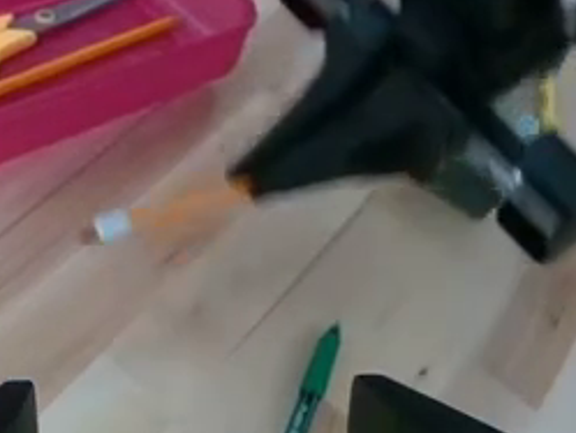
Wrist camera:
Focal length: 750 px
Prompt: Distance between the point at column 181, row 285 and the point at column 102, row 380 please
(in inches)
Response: approx. 2.6 in

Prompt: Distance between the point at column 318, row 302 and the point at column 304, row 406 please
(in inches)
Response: approx. 2.5 in

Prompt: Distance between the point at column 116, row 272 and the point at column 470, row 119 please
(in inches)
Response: approx. 6.7 in

